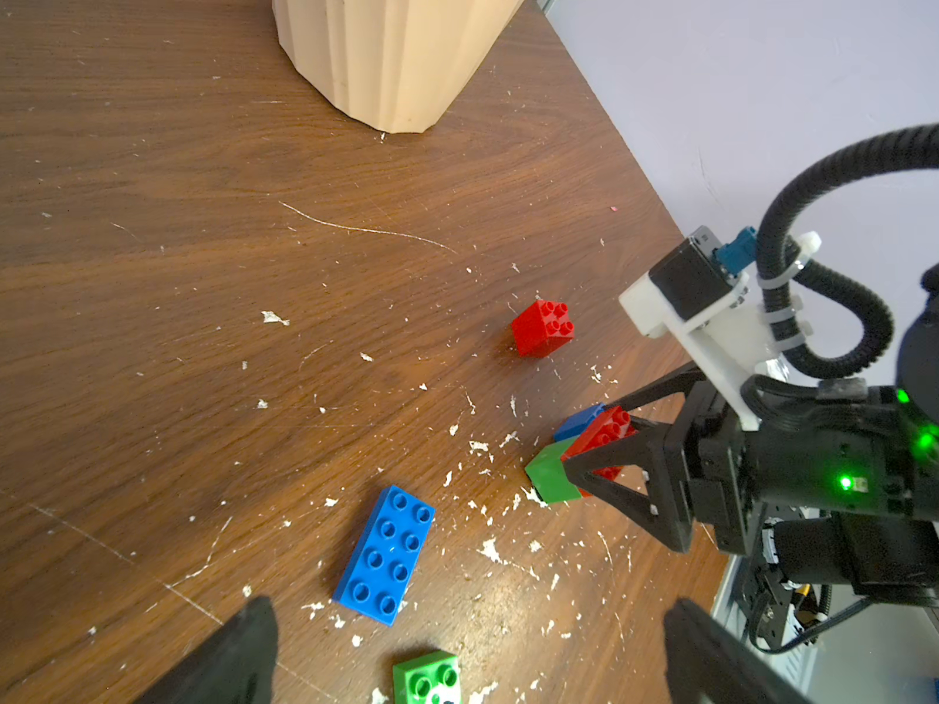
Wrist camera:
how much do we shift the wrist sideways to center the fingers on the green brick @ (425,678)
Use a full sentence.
The left/right displacement of the green brick @ (425,678) relative to the tool tip is 2.2 cm to the left.
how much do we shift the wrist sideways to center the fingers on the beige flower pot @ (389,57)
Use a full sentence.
The left/right displacement of the beige flower pot relative to the tool tip is 5.5 cm to the left.
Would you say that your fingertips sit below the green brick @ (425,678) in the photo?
No.
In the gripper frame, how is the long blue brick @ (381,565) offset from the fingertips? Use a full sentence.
The TCP reaches the long blue brick @ (381,565) after a tool-frame translation of 4.6 cm to the left, 9.4 cm down and 8.5 cm forward.
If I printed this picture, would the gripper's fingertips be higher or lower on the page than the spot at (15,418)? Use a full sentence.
In the picture, the gripper's fingertips appear lower than the spot at (15,418).
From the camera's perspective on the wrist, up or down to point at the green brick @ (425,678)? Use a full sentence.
In the gripper's camera frame, the direction toward the green brick @ (425,678) is down.
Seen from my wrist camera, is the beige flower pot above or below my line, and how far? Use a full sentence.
In tool coordinates, the vertical delta from the gripper's pointing axis to the beige flower pot is 15.1 cm up.
